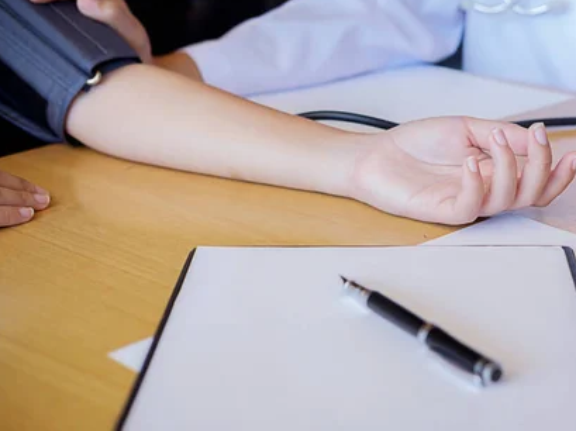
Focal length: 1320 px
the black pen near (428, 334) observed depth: 73.7 cm.
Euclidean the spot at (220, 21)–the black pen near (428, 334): 84.9 cm.
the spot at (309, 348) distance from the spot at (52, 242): 23.2 cm.
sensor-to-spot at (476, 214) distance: 87.9 cm.
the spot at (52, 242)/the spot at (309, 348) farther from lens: The spot at (52, 242).
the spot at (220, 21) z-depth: 151.6 cm.
